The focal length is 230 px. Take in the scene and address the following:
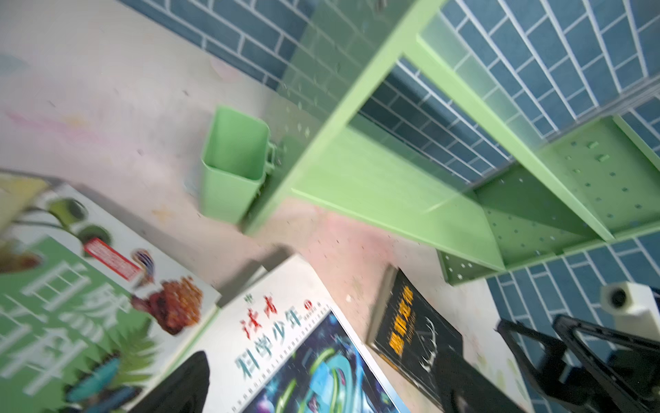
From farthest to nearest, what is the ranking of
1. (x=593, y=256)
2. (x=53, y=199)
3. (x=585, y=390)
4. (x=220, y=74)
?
(x=593, y=256) → (x=220, y=74) → (x=585, y=390) → (x=53, y=199)

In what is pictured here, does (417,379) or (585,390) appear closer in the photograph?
(585,390)

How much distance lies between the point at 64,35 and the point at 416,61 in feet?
1.476

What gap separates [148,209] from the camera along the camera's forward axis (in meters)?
0.268

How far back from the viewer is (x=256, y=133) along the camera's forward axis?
0.884ft

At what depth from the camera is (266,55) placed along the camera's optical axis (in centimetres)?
47.9

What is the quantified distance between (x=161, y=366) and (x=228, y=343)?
0.189 feet

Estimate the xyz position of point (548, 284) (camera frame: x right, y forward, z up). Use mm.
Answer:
(624, 631, -147)

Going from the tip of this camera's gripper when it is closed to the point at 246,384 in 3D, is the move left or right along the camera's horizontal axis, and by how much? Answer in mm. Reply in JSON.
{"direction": "left", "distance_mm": 71}

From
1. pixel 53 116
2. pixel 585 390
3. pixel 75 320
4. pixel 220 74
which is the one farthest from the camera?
pixel 220 74

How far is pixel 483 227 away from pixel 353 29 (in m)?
0.469

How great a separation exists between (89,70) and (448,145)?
0.782 m

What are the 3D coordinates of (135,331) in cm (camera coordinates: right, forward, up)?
(-15.2, 18.7, -7.9)

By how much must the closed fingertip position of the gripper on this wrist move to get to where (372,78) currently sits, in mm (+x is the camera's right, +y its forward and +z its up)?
(31, 42, 133)

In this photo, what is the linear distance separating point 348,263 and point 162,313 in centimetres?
27.5

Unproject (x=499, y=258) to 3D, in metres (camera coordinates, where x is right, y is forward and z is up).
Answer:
(0.358, 0.463, -0.060)

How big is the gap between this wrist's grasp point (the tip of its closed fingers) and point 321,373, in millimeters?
201

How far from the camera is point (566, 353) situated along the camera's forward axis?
267 millimetres

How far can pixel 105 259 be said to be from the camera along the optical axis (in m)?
0.202

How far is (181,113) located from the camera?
1.136 feet

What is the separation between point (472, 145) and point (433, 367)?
0.772 m

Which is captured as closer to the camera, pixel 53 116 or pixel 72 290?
pixel 72 290

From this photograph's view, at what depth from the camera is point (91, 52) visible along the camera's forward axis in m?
0.312

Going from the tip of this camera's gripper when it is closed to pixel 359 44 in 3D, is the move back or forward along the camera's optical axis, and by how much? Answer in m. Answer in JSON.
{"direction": "forward", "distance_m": 0.055}

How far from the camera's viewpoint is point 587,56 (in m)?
0.505

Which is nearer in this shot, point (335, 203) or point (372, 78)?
point (372, 78)

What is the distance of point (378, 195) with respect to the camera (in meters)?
0.309
